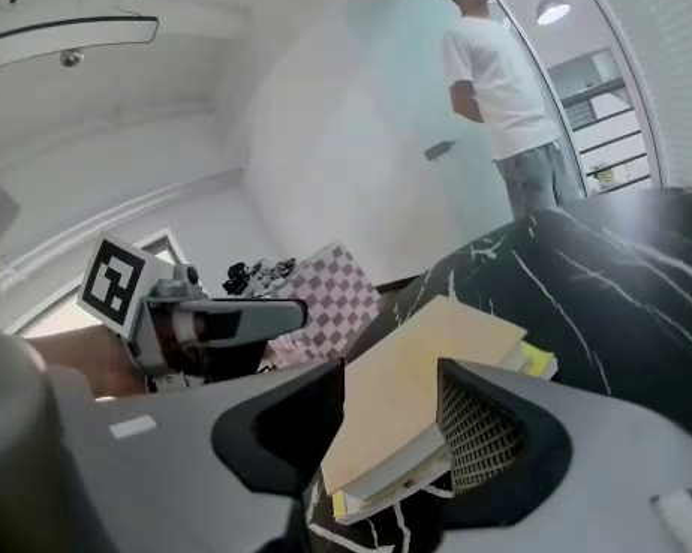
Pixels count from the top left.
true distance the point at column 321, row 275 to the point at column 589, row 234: 1.30 metres
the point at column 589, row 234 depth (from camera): 0.25 metres
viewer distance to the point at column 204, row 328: 0.16 metres
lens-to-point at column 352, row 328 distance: 1.54 metres
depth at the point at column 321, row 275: 1.42 metres
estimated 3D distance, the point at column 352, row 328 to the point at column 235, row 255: 1.88 metres
